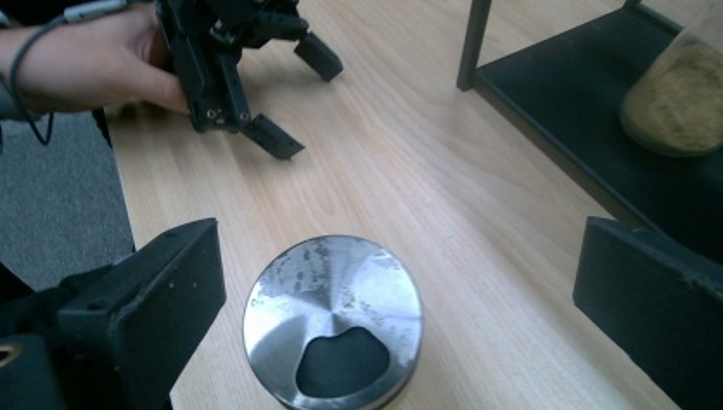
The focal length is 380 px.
* **depth of point <424, 282>:** 0.211 metres
* **lens-to-point <505, 317> distance:** 0.200 metres
* **point <424, 282> to point <33, 236> straight line:** 1.243 metres
* **true distance point <327, 111> to point <505, 317>:** 0.189 metres
